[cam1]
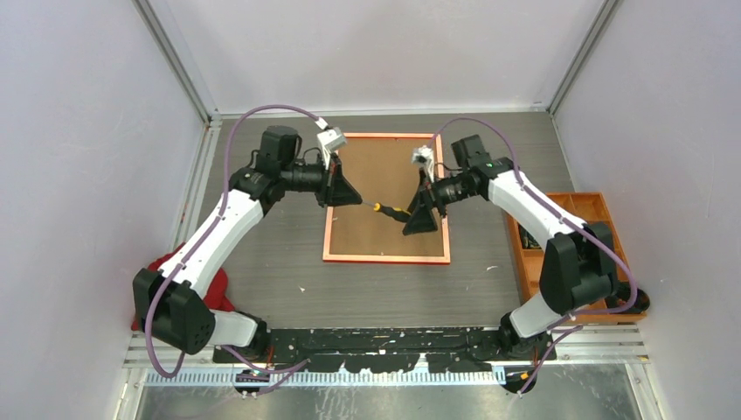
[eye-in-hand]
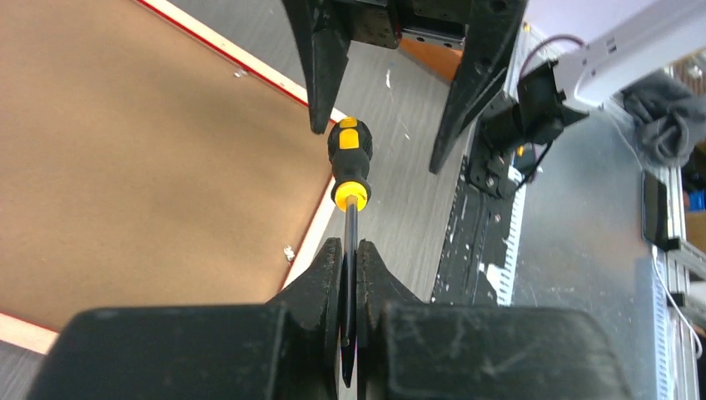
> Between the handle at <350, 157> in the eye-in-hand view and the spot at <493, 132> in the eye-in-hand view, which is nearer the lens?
handle at <350, 157> in the eye-in-hand view
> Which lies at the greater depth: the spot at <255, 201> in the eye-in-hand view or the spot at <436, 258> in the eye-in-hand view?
spot at <436, 258> in the eye-in-hand view
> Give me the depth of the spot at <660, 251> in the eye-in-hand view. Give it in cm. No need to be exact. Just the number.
70
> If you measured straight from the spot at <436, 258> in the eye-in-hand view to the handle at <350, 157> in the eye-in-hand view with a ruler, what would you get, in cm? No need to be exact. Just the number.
31
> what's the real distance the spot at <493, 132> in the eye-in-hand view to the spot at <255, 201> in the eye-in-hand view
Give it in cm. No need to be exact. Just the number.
37
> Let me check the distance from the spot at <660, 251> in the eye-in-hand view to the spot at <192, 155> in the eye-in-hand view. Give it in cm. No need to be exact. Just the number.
85
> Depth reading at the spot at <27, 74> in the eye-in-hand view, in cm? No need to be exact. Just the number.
32
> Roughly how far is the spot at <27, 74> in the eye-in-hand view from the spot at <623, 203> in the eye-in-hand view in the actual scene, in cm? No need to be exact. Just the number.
91
